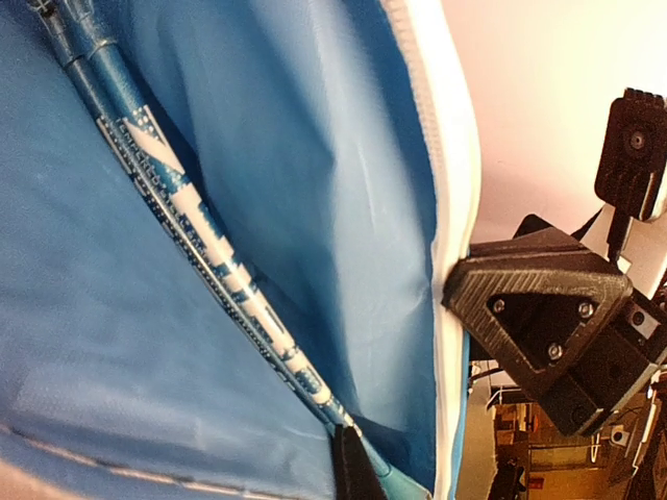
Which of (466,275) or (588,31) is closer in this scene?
(466,275)

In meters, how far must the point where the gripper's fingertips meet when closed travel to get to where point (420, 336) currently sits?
0.04

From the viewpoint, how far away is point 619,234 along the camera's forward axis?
0.406 feet

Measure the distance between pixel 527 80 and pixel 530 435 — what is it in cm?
441.8

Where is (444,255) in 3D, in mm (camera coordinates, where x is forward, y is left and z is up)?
(104, -36, -1)

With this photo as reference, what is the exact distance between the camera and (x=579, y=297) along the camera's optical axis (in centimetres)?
11.6

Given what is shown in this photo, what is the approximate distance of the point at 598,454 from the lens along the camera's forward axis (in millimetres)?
3096

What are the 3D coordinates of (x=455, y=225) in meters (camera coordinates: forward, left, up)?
(0.101, -0.039, 0.008)

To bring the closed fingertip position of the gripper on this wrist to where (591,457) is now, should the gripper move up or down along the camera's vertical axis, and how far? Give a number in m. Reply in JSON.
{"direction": "down", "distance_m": 2.565}

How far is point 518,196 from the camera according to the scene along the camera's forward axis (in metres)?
0.61

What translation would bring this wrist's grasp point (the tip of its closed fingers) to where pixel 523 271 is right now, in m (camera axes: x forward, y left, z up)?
(0.014, -0.064, 0.047)

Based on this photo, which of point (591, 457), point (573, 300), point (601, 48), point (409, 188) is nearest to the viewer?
point (409, 188)

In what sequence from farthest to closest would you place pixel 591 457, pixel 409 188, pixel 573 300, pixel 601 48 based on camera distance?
pixel 591 457 > pixel 601 48 > pixel 573 300 > pixel 409 188

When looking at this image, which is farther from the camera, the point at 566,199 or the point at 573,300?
the point at 566,199

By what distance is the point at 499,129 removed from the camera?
59.2 cm

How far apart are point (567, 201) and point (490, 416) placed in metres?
0.49

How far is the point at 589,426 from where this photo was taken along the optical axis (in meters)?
0.11

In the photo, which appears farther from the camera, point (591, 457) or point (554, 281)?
point (591, 457)

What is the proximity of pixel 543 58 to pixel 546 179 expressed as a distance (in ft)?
0.75

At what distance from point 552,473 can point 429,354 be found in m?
5.02

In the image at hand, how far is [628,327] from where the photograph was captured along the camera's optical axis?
112 mm

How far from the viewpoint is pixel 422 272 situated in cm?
10.6

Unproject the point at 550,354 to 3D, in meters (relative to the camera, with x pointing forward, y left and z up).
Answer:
(0.122, -0.093, -0.042)

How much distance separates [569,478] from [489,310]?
5.09 m

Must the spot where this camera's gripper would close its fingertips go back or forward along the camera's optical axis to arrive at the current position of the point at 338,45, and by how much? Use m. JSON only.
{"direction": "back", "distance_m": 0.020}

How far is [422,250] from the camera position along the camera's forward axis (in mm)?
103

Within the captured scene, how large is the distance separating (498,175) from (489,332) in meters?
0.59
